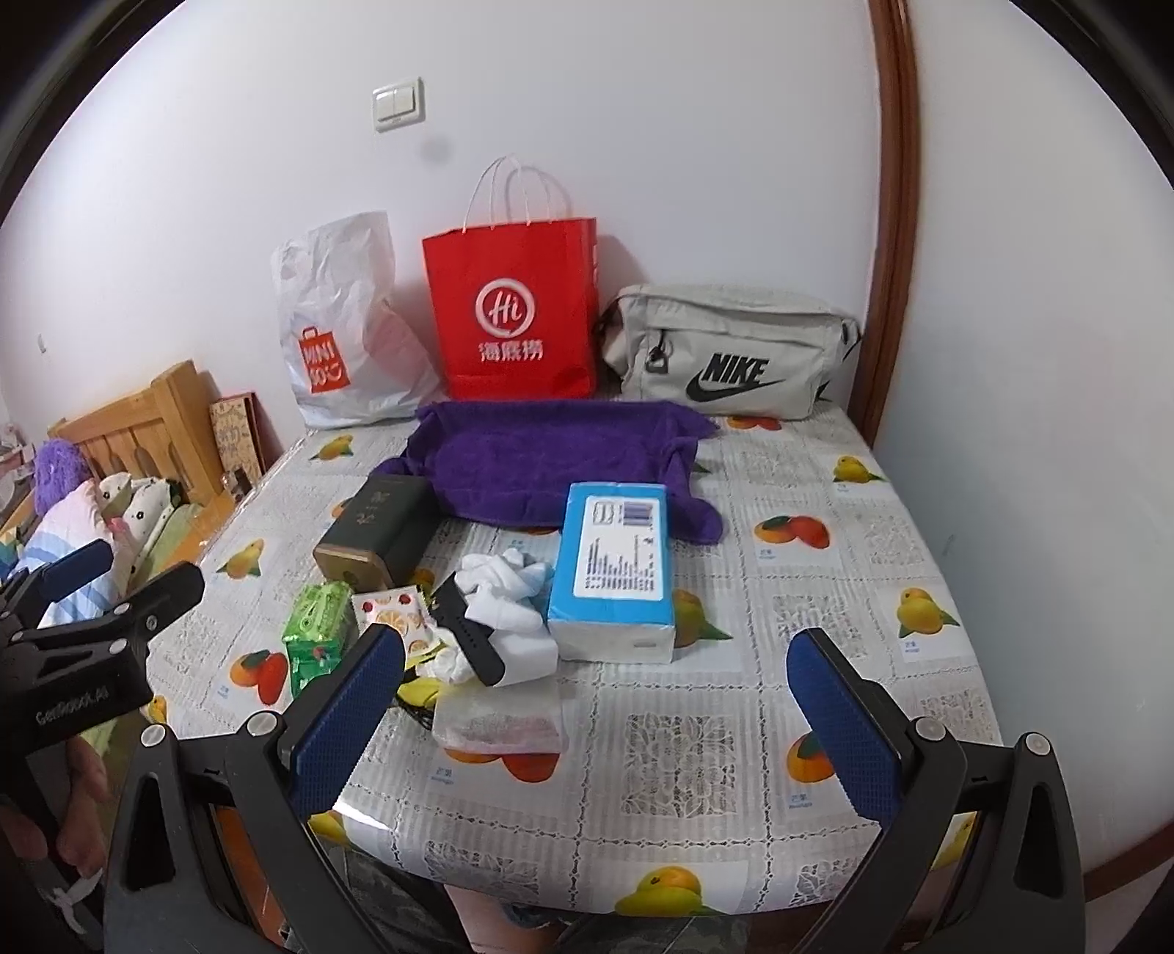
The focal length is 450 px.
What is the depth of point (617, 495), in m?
0.41
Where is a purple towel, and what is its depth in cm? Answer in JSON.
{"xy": [499, 461], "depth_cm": 55.4}
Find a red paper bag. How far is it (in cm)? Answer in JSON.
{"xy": [515, 296], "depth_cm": 57.0}
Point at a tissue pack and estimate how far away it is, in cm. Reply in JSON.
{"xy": [609, 610], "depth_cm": 30.8}
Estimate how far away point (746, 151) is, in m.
0.52
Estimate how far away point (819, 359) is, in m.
0.58
